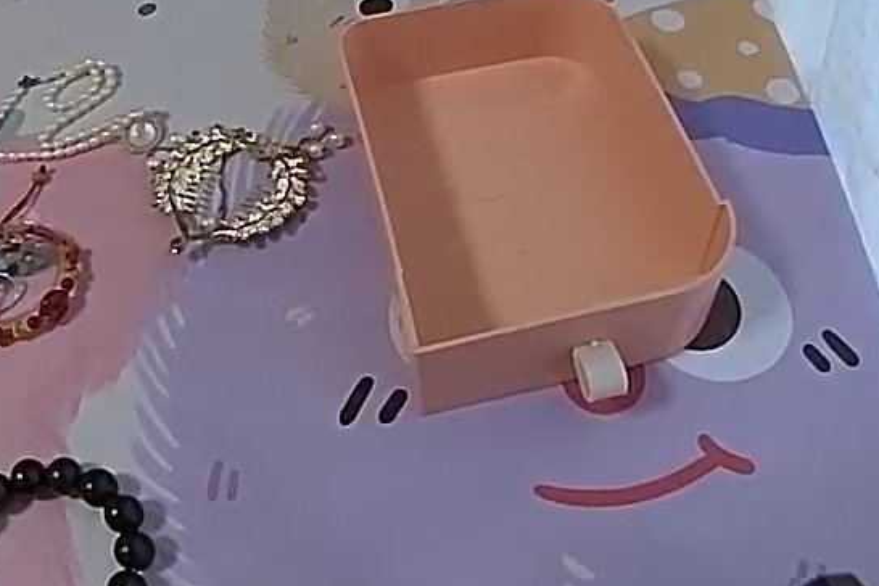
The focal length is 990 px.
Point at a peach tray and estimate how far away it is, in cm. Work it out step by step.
Position in the image: (557, 229)
Edges: (385, 229), (703, 168)
Span in pixels = √((703 - 385)² + (229 - 168)²) = 324 px
Real span ≈ 13.7 cm
Distance = focal length × real span / span in pixels = 990 × 13.7 / 324 = 41.9 cm
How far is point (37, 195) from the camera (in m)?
0.454
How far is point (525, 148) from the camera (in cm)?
44.3
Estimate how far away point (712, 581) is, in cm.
33.2
